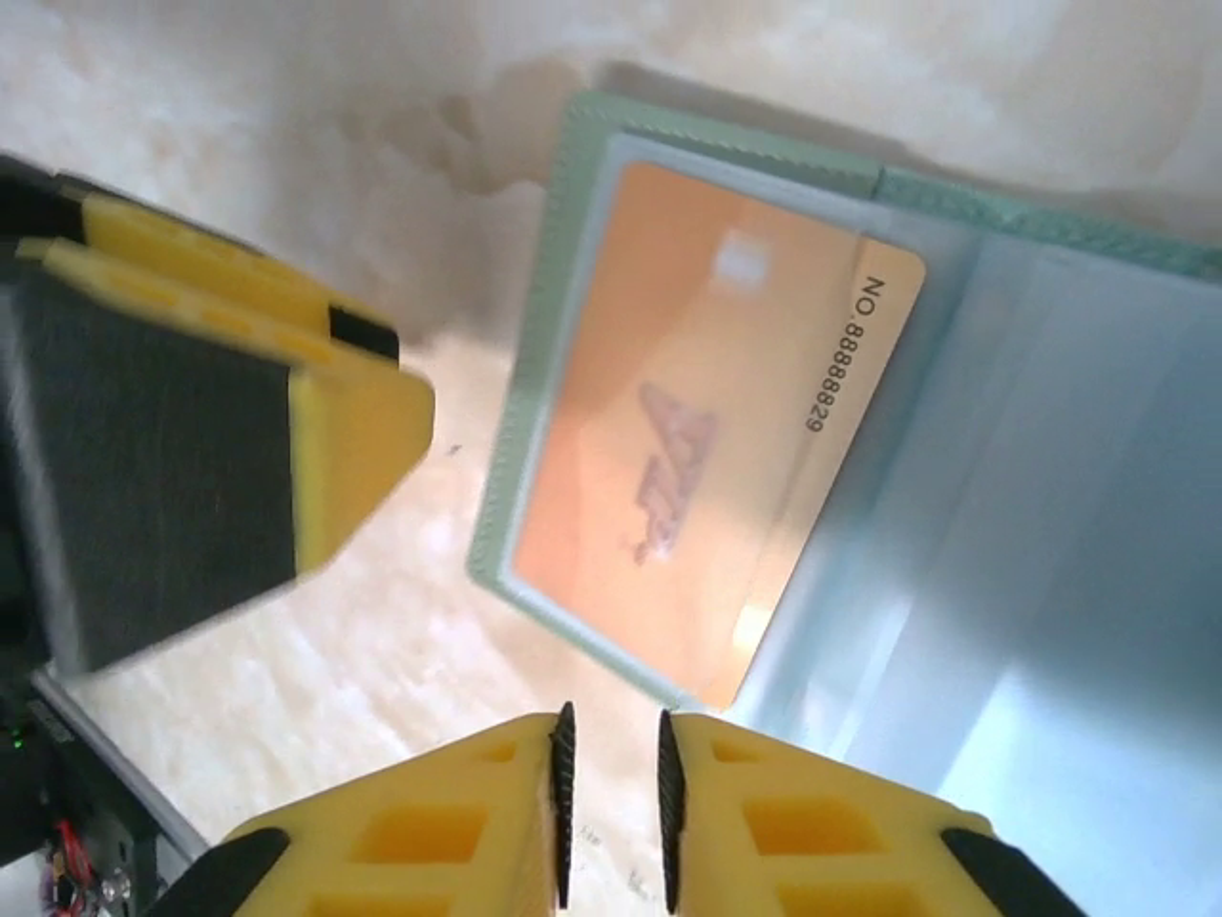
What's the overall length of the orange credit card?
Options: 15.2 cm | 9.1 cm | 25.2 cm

9.1 cm

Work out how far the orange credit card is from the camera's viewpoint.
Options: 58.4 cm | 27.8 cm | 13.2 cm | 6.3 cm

13.2 cm

